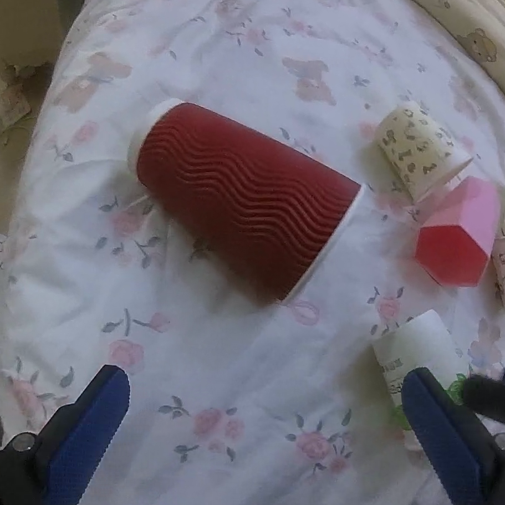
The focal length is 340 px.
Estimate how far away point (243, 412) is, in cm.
19.8
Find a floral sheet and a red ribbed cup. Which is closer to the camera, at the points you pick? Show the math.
Floral sheet: pixel (258, 475), depth ≈ 18.7 cm
Red ribbed cup: pixel (264, 204), depth ≈ 16.6 cm
Compare the depths: 16.6 < 18.7
Closer: red ribbed cup
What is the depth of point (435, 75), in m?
0.357
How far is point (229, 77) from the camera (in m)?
0.257
